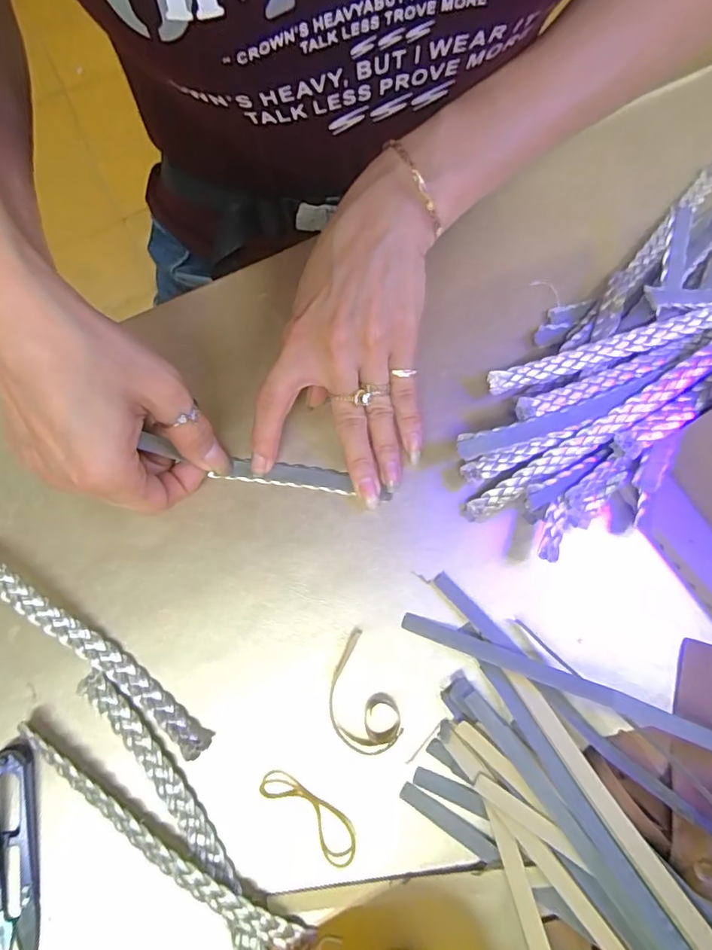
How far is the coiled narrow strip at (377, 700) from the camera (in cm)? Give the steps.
Endpoints: (345, 644), (393, 746)
True span ≈ 5.8 cm
Span in the image = √((393 - 345)² + (746 - 644)²) = 113 px
Focal length ≈ 510 px
Depth = focal length · true span / span in the image = 510 · 5.8 / 113 = 26.2 cm
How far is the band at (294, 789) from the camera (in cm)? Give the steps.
Endpoints: (266, 773), (353, 860)
True span ≈ 6.0 cm
Span in the image = √((353 - 266)² + (860 - 773)²) = 123 px
Depth = focal length · true span / span in the image = 510 · 6.0 / 123 = 24.9 cm
